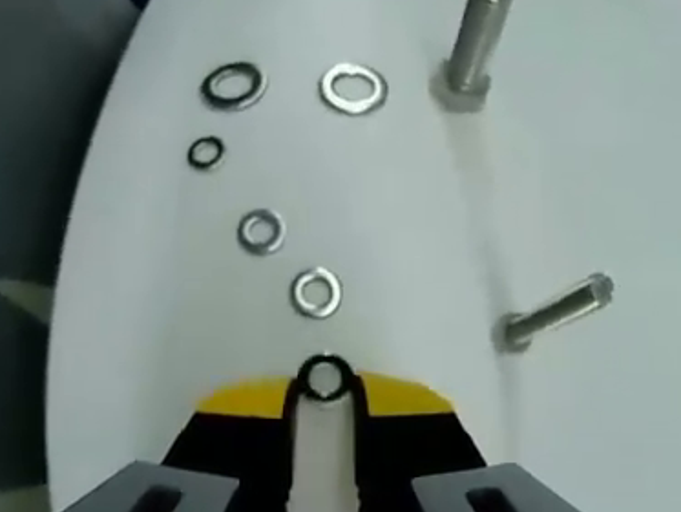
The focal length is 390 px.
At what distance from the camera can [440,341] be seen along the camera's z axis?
0.461ft

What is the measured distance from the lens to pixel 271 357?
0.448 feet

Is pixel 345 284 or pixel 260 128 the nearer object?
pixel 345 284

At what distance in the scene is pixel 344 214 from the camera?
15.9cm

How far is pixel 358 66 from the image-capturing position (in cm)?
19.2

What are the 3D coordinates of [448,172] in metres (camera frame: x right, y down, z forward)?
(0.050, -0.037, 0.169)

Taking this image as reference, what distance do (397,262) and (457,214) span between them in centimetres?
3.5

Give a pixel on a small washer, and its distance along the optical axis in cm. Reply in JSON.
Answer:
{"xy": [329, 381], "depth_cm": 13.2}

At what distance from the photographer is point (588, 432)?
125 millimetres

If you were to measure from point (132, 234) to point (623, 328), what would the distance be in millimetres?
226

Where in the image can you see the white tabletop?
(663,127)

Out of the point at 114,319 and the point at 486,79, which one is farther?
the point at 486,79

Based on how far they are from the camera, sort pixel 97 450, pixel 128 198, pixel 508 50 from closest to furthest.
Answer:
pixel 97 450 < pixel 128 198 < pixel 508 50

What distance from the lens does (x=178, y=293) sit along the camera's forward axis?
14.4 centimetres

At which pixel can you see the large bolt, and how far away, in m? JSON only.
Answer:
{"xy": [479, 39], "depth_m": 0.147}

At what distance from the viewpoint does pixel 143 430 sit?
12.2 cm

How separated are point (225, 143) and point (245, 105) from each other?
25 millimetres

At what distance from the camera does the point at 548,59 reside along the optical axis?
8.14 inches

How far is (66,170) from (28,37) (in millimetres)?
94

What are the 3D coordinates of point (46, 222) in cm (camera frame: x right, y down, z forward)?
(-17.2, -1.4, 18.0)
